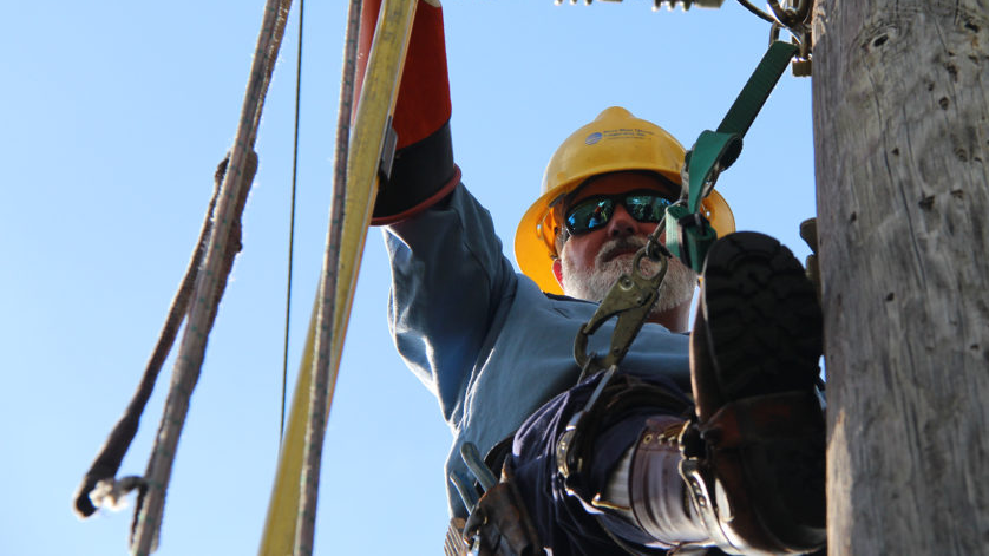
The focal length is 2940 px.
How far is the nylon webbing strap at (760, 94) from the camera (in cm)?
527.9
